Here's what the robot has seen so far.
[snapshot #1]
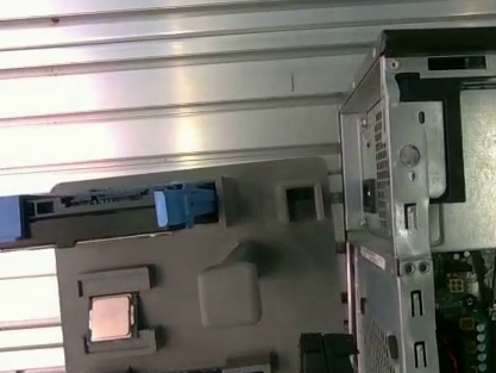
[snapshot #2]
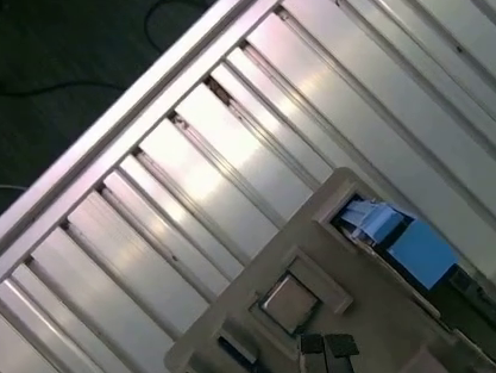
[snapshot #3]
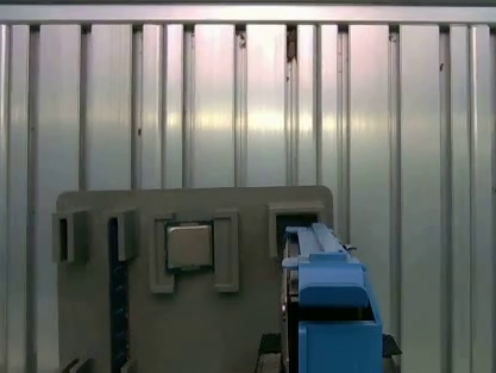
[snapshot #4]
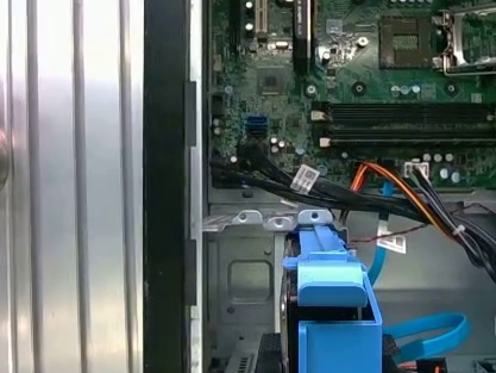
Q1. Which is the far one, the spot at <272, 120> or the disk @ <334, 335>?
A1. the spot at <272, 120>

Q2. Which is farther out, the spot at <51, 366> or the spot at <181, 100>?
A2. the spot at <51, 366>

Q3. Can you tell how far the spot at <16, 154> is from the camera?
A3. 41.9 centimeters

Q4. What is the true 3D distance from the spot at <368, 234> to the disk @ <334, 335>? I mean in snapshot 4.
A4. 23.2 centimeters

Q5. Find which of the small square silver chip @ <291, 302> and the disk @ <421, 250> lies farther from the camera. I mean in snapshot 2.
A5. the small square silver chip

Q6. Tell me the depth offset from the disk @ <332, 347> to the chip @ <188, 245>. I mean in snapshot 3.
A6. 23.4 centimeters

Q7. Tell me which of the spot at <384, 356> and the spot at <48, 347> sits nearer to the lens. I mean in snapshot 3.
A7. the spot at <384, 356>

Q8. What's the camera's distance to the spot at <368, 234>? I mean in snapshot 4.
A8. 33.4 centimeters

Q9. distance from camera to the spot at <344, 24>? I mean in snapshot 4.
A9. 37.4 centimeters

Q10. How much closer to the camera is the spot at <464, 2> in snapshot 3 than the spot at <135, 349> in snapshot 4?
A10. 5.4 centimeters

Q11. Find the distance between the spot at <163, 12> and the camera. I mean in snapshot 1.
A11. 38.8 centimeters

